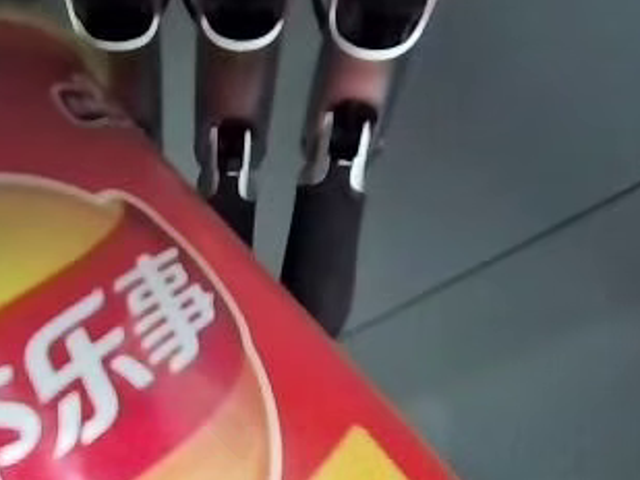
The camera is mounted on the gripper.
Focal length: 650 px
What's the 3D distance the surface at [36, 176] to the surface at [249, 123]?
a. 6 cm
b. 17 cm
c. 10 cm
a.
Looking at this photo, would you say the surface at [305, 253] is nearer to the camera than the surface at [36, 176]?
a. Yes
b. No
b.
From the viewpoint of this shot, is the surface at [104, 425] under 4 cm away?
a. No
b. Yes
a.
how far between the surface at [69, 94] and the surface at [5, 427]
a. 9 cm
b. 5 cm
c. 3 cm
b.
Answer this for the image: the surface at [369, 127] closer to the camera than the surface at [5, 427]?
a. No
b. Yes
a.
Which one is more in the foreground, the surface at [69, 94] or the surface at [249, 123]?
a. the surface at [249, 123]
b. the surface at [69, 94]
b.
